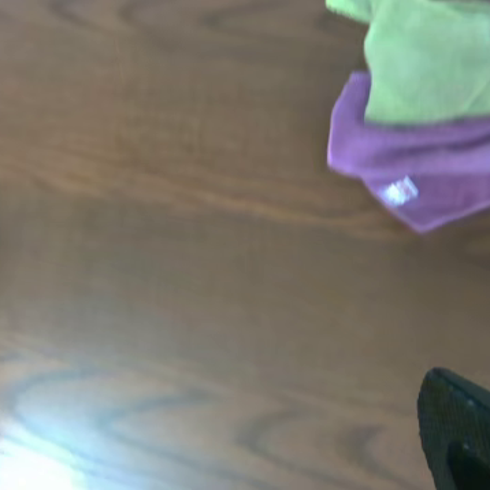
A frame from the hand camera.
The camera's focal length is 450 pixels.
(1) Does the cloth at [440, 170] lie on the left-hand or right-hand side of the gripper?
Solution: right
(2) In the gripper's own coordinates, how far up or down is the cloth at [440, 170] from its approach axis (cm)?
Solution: down: 4.5 cm
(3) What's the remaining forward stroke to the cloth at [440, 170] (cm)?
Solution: about 35.2 cm
